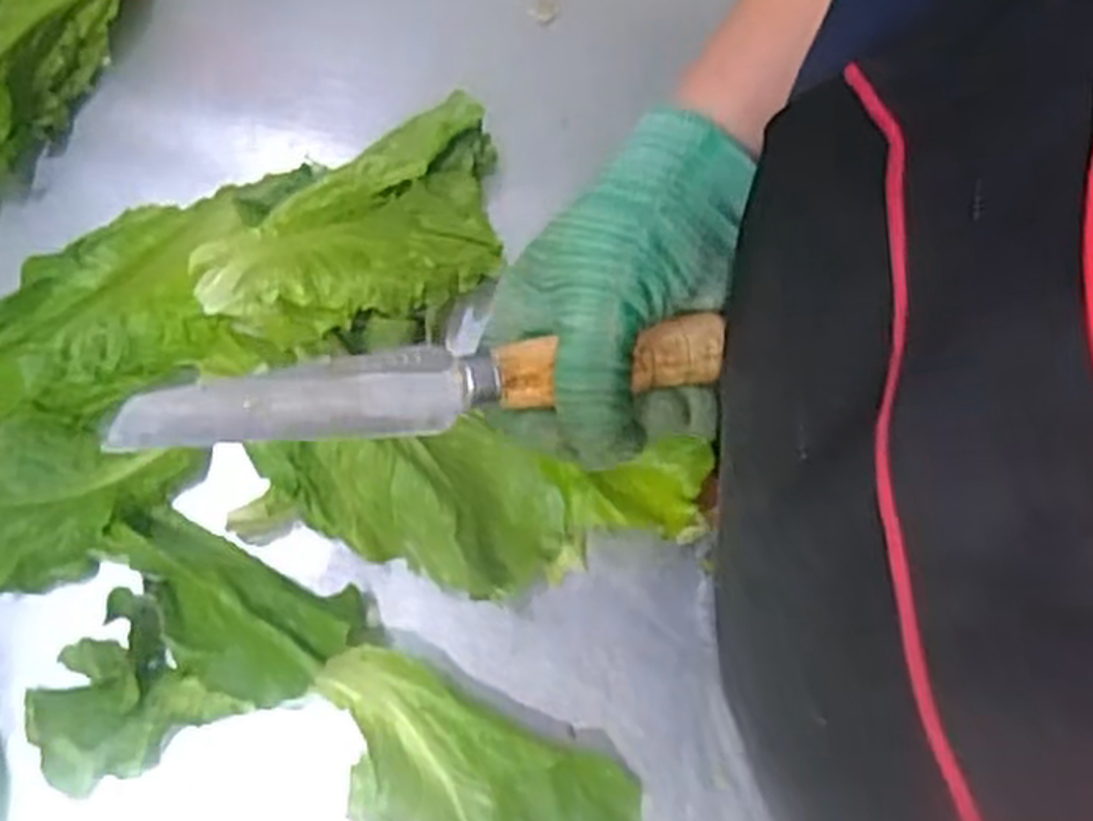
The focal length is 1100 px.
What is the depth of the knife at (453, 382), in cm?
35.8
